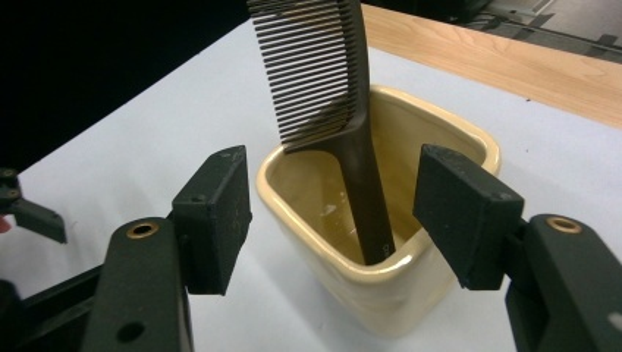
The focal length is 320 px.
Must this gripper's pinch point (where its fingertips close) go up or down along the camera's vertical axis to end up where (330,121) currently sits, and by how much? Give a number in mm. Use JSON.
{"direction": "up", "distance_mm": 32}

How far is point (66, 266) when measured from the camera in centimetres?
29.7

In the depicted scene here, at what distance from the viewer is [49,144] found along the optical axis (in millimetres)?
708

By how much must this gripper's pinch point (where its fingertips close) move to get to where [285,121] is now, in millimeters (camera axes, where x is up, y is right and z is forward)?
(32, -21, 39)

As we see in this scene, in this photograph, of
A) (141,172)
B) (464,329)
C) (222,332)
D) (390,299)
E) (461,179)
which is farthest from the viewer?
(141,172)

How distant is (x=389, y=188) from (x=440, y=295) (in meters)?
0.07

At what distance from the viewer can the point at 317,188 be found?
0.18 meters

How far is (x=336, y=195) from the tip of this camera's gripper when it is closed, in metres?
0.07

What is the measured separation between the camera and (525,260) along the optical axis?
0.227 ft

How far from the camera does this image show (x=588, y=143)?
23.8 centimetres

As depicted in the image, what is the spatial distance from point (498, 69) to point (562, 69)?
0.06 metres

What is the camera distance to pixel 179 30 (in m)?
0.79

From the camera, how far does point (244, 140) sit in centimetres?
33.7

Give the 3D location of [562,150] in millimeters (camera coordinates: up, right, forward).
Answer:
(19, 191, 239)

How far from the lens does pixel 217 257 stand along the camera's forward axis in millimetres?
76

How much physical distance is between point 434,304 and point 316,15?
0.17 metres

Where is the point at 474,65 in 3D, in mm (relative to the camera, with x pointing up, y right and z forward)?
(121, 180, 348)

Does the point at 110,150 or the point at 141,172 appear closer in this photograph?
the point at 141,172

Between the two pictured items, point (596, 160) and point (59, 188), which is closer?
point (596, 160)

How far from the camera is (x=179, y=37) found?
0.80 meters

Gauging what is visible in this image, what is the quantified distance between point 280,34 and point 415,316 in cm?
16.0

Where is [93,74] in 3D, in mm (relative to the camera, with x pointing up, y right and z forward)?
(226, -483, 703)

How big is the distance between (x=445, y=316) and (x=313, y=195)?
4.35 inches

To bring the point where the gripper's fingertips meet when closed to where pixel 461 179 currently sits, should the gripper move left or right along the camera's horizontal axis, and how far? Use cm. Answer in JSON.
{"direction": "right", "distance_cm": 3.0}

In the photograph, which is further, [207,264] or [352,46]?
[352,46]

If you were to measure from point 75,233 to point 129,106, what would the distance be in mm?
196

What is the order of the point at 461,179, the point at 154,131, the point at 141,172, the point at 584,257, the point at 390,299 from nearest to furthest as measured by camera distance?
the point at 584,257, the point at 461,179, the point at 390,299, the point at 141,172, the point at 154,131
